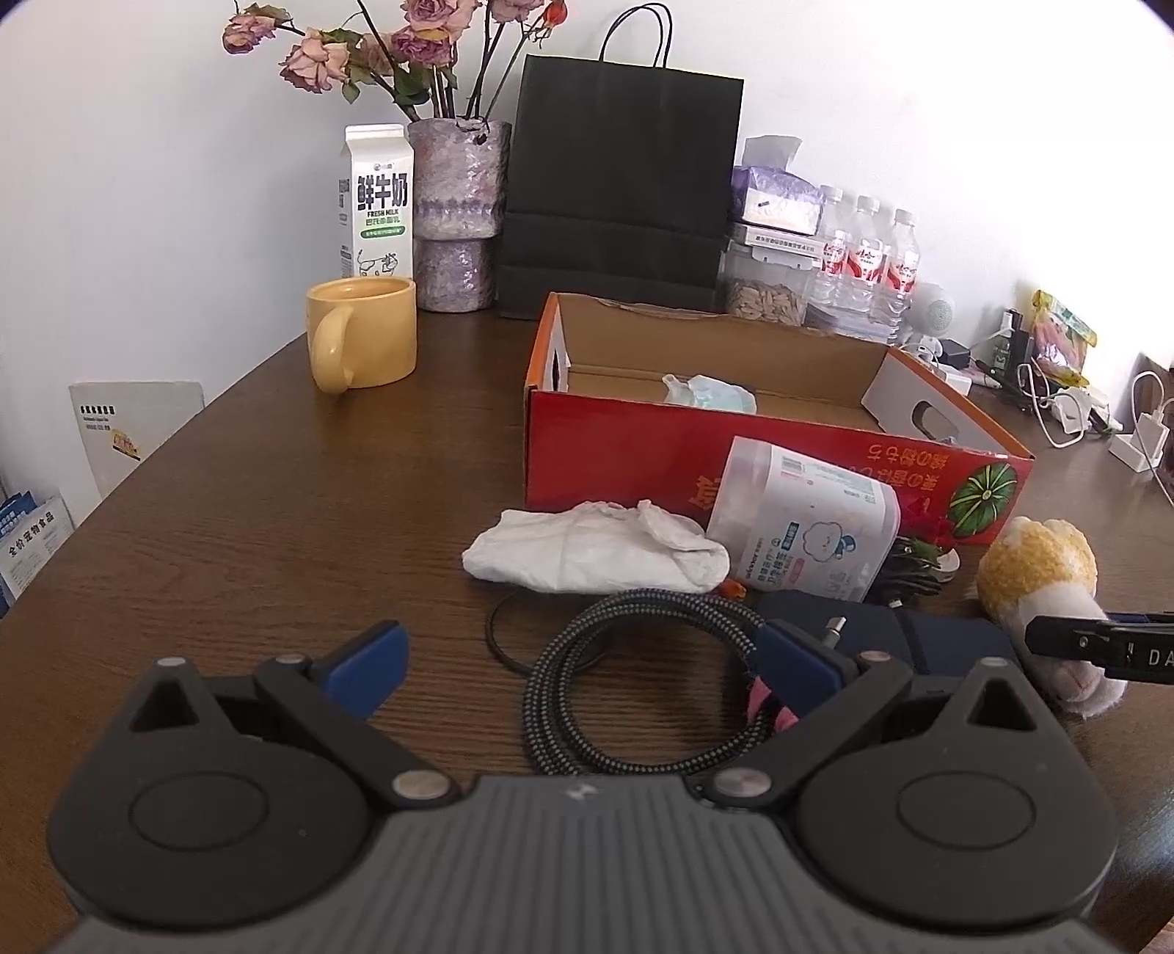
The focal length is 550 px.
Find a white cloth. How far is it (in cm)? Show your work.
Position in the image: (593, 548)
Opposite edges: (468, 548), (721, 546)
Size in the image = √((721 − 468)² + (548 − 546)²) = 253 px
True size ≈ 11.2 cm
Depth = focal length × true size ÷ size in the image = 550 × 11.2 ÷ 253 = 24.3 cm
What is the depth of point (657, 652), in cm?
21.8
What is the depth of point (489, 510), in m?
0.294
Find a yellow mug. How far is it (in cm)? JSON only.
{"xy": [360, 323], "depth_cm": 38.3}
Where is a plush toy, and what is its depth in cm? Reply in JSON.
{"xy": [1041, 568], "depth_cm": 20.1}
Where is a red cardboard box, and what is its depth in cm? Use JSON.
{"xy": [858, 405], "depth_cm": 48.9}
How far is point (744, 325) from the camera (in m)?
0.450
